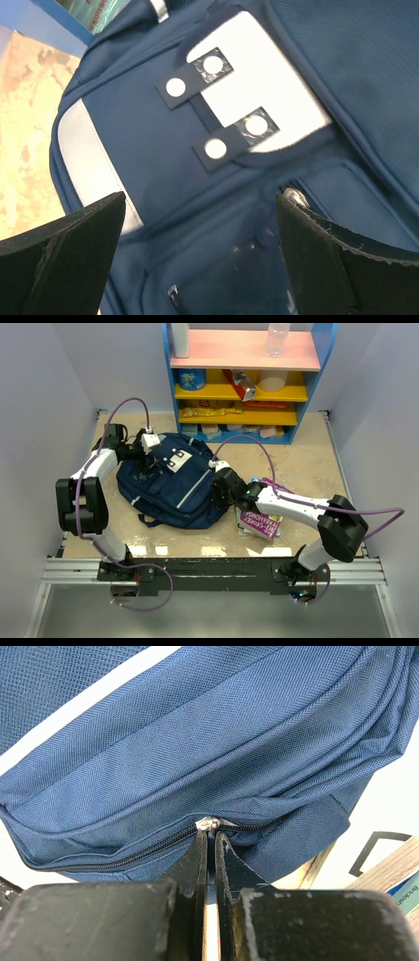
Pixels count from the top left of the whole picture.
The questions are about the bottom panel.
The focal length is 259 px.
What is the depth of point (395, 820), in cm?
17.7
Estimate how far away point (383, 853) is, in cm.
18.2
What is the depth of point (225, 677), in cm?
12.0
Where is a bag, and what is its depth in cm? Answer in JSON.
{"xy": [196, 731], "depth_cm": 12.7}
